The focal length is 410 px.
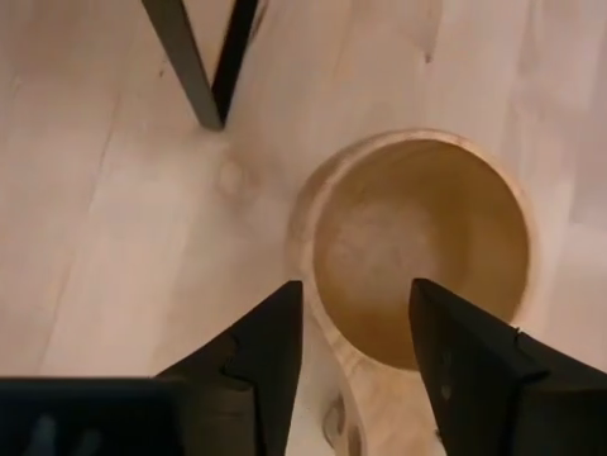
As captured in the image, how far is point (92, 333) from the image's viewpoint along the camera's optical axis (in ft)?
0.62

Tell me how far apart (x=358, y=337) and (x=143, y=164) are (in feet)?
0.43

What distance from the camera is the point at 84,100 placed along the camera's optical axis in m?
0.20

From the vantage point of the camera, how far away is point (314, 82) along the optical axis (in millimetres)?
214

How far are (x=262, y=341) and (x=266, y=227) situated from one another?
0.14 metres

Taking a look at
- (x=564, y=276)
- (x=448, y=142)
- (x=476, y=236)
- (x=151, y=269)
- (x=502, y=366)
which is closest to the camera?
(x=502, y=366)

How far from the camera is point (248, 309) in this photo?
0.658ft

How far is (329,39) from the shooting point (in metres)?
0.22

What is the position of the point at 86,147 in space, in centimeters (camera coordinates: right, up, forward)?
(-10.3, 3.8, 19.6)

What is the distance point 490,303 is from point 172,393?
0.499 feet

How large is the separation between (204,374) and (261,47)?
0.19m

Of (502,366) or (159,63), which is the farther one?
(159,63)

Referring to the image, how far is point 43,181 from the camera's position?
0.632 feet

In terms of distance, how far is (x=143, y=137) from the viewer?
7.89 inches

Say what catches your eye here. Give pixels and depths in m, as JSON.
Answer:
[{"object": "stub handle begins", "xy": [330, 342], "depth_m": 0.138}, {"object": "cup", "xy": [417, 241], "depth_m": 0.199}]

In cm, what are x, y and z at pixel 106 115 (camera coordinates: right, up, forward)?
(-9.4, 5.4, 19.9)

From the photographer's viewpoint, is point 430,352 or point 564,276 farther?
point 564,276

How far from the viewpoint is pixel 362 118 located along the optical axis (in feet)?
0.71
